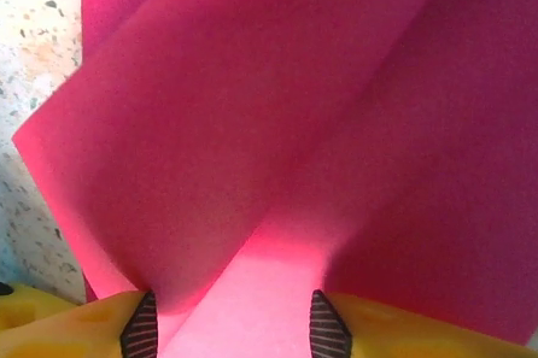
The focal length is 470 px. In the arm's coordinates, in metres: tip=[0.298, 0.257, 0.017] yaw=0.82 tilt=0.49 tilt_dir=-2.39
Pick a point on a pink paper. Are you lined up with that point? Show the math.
Pink paper: at (427, 172)
Going straight down, the gripper lands at: (256, 282)
Gap right in the picture ≈ 0.029 m
Gap up in the picture ≈ 0.034 m
Picture right, in the arm's axes = (cos(yaw), sin(yaw)) = (cos(0.82), sin(0.82)) = (0.682, 0.731)
Picture up, in the arm's axes = (-sin(yaw), cos(yaw)) = (-0.731, 0.682)
Move = gap right * picture right + gap up * picture up = 0.029 * (0.682, 0.731) + 0.034 * (-0.731, 0.682) = (-0.005, 0.044) m
New position = tip + move = (0.298, 0.257) + (-0.005, 0.044) = (0.293, 0.301) m
Distance to move = sqrt((-0.005)^2 + 0.044^2) = 0.044 m
Lined up (within 0.02 m)? 0.044 >= 0.02, so no
